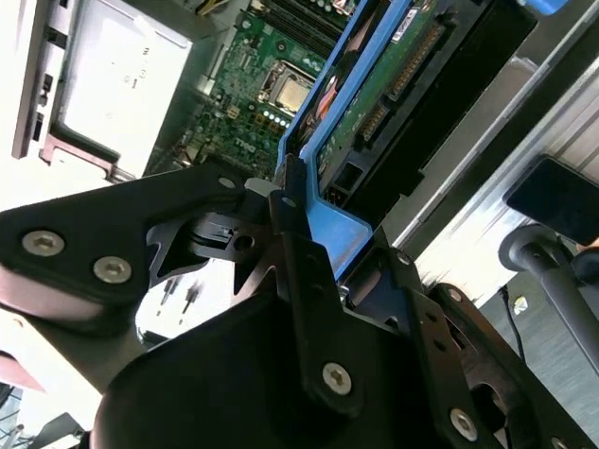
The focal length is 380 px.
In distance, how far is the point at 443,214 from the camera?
33.0 centimetres

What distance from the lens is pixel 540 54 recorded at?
28.1cm

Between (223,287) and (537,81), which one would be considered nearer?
(537,81)

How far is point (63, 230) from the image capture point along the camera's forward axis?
0.070 meters

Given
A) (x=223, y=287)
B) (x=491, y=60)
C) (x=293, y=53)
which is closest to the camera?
(x=491, y=60)

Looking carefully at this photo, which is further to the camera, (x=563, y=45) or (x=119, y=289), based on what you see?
(x=563, y=45)

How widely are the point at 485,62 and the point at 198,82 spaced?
1.104 ft

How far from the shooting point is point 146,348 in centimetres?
6.9

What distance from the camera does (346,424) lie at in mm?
63

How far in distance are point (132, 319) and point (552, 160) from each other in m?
0.539

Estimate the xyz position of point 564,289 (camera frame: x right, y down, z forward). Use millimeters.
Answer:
(342, 84, 479)

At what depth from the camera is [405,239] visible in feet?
1.141

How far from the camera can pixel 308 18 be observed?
0.384 metres

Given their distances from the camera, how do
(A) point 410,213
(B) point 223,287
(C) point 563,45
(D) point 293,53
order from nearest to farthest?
(C) point 563,45, (A) point 410,213, (D) point 293,53, (B) point 223,287

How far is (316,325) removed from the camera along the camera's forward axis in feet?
0.238

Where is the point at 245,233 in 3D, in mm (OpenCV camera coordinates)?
(-15, 2, 107)

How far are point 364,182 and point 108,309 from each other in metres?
0.094

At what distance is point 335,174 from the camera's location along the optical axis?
5.27 inches

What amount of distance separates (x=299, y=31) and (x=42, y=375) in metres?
0.402

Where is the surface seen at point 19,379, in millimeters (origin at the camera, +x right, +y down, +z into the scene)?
(-58, 32, 76)

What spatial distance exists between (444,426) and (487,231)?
0.532m

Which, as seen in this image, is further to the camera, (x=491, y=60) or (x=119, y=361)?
(x=491, y=60)

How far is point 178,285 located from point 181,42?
1.330 ft
